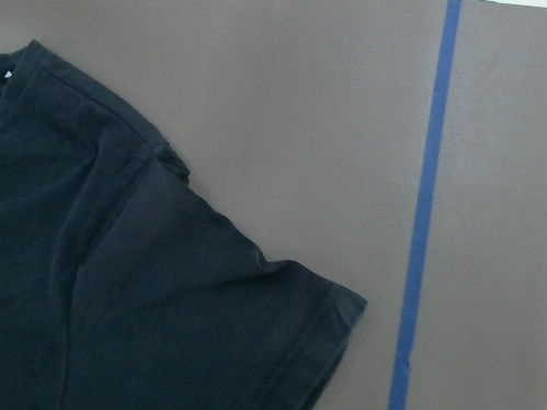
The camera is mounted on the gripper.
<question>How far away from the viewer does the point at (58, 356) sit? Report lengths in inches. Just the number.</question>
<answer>13.0</answer>
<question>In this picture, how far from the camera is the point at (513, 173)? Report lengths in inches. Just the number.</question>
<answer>13.3</answer>
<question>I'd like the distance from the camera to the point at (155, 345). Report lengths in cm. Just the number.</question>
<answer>33.4</answer>
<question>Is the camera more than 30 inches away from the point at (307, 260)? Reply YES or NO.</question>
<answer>NO</answer>
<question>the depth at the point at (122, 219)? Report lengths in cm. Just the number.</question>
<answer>35.2</answer>
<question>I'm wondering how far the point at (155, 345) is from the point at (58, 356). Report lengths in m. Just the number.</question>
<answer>0.061</answer>
